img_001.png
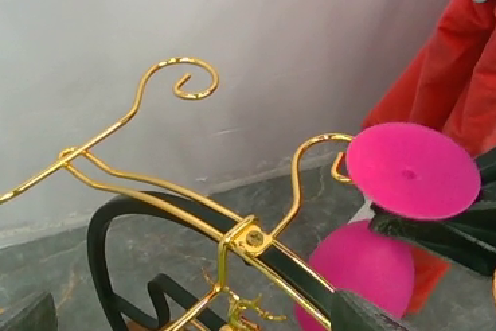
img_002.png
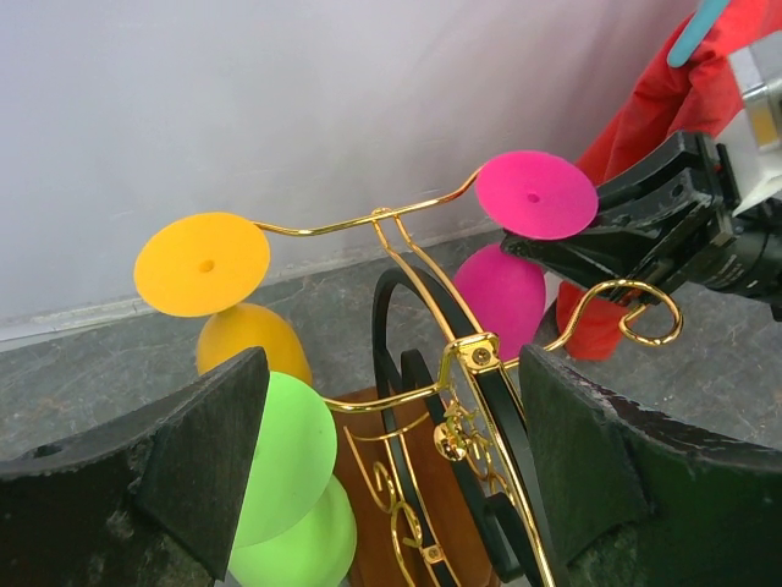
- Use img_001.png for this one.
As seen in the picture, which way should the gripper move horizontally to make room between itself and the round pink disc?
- left
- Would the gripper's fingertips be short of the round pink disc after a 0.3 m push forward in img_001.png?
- no
